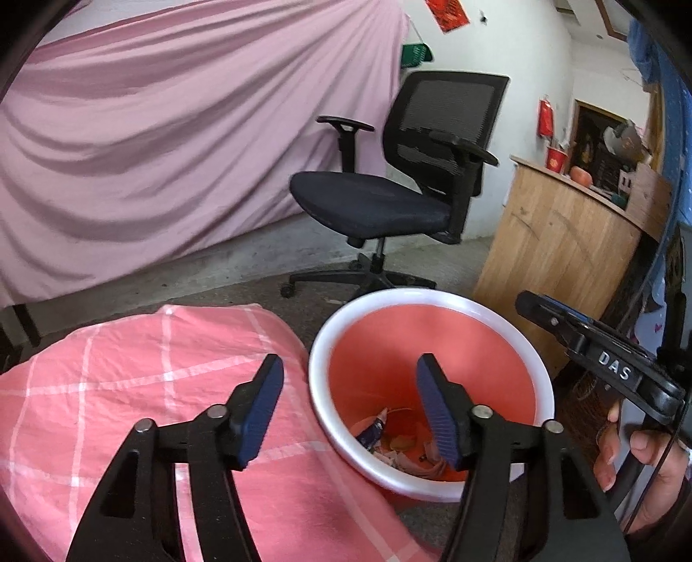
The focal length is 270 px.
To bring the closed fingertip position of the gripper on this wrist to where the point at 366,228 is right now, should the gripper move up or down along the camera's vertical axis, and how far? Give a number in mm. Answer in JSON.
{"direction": "up", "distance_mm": 162}

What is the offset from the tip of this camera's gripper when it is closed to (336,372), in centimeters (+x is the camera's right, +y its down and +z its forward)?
(-1.1, 5.1, 14.5)

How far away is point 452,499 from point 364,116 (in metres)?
1.121

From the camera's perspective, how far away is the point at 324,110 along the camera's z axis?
31.49 inches

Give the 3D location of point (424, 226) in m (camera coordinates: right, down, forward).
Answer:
(0.180, -0.152, 0.588)

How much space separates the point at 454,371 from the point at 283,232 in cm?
91.3

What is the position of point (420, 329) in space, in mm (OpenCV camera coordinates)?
(104, 53, 365)

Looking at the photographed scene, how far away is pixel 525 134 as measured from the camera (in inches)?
61.70

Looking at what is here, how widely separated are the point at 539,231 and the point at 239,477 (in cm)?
74.8

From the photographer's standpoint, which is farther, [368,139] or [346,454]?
[368,139]

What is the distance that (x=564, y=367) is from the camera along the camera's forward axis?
0.541 m

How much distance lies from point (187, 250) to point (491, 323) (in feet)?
3.035

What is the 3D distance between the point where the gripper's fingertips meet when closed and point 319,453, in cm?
8.1

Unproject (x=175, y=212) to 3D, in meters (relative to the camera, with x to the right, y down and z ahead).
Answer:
(-0.568, -0.264, 0.721)

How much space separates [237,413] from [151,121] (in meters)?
0.909

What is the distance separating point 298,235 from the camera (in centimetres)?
113.2

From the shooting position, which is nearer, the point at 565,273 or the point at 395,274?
the point at 565,273

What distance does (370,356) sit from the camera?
13.68 inches

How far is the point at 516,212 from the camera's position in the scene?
0.582m

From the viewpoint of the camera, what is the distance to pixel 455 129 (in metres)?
0.648

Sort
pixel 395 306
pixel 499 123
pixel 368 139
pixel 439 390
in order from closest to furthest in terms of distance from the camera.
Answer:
1. pixel 439 390
2. pixel 395 306
3. pixel 368 139
4. pixel 499 123

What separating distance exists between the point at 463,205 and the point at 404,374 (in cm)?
41.2

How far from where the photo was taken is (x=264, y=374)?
0.095 m

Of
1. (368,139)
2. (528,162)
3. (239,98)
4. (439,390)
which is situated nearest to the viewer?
(439,390)

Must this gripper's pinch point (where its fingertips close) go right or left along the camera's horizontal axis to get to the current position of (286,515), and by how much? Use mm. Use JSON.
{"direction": "left", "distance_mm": 34}

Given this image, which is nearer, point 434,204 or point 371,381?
point 371,381

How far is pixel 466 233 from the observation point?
181.0cm
